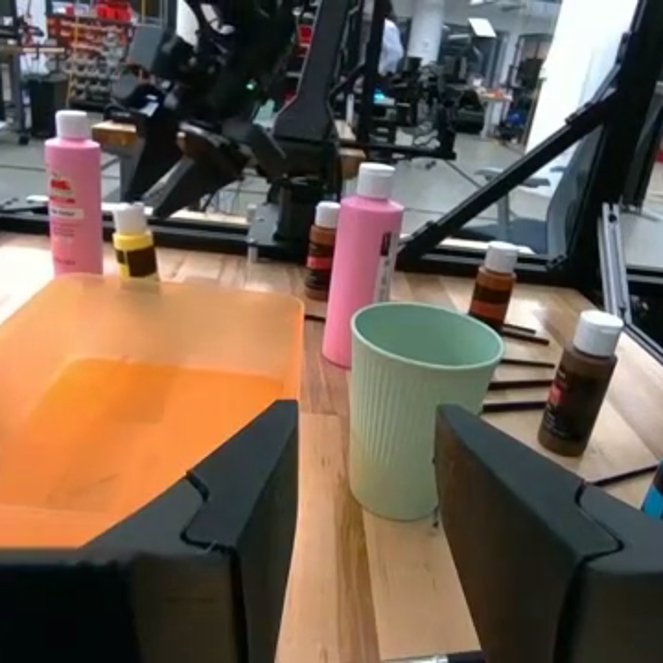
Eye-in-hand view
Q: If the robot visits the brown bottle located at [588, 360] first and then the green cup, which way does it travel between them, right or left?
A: left
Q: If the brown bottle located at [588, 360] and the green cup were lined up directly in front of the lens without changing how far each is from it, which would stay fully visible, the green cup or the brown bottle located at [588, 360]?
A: the green cup
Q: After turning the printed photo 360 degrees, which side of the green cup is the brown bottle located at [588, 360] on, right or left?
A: right
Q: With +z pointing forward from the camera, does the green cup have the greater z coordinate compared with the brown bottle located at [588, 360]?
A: no
